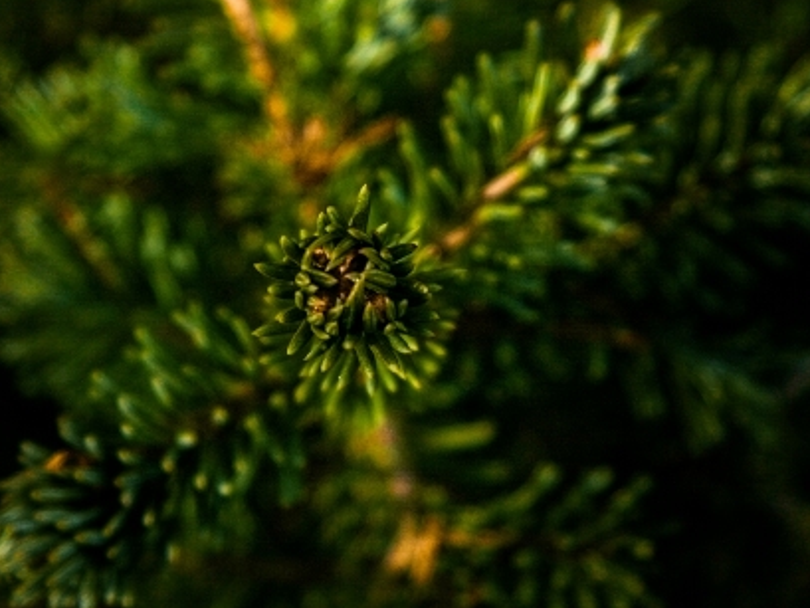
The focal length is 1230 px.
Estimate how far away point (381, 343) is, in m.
0.177
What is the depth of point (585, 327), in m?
0.239
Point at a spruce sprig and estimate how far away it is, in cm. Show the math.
Pixel: (351, 300)
Endpoints: (305, 232), (397, 387)
Apparent size = sqrt((397 - 305)**2 + (387 - 232)**2) = 180 px
True size ~ 2.6 cm
Depth = focal length * true size / apparent size = 1230 * 2.6 / 180 = 17.8 cm
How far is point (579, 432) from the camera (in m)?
0.310
